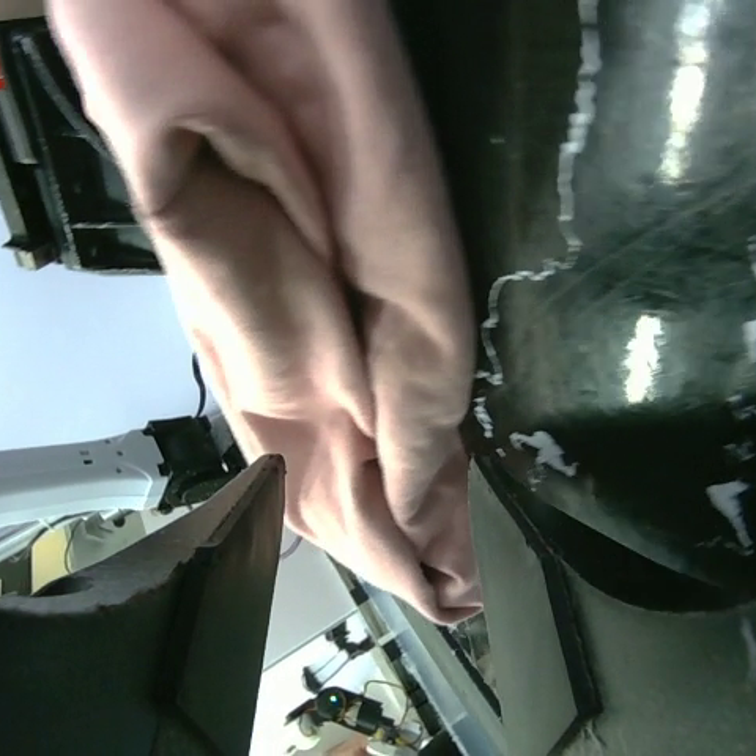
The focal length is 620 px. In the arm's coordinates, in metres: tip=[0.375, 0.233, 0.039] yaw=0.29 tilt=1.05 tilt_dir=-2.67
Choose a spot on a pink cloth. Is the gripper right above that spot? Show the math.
Pink cloth: at (304, 235)
Going straight down, the gripper lands at: (406, 448)
Error right in the image ≈ -0.030 m
Error up in the image ≈ 0.049 m
Image right, in the arm's axes = (cos(yaw), sin(yaw)) = (cos(0.29), sin(0.29)) = (0.958, 0.286)
Image up, in the arm's axes = (-sin(yaw), cos(yaw)) = (-0.286, 0.958)
Move = error right × image right + error up × image up = -0.030 × (0.958, 0.286) + 0.049 × (-0.286, 0.958) = (-0.043, 0.038) m
Goal = tip + move = (0.375, 0.233) + (-0.043, 0.038) = (0.332, 0.271) m
Length of the move = √((-0.043)² + 0.038²) = 0.057 m
Lined up (within 0.02 m)? 0.057 ≥ 0.02, so no
